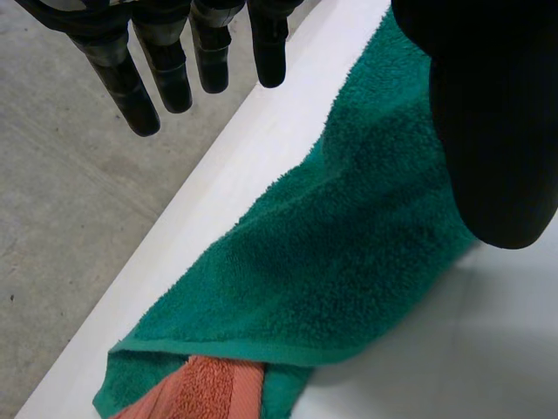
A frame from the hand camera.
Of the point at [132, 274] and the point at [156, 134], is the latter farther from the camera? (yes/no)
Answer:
yes
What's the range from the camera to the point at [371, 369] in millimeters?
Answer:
139
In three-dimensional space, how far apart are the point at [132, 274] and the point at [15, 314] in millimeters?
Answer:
169
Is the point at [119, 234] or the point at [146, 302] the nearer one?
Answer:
point at [146, 302]
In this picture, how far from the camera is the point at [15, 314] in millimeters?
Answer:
476
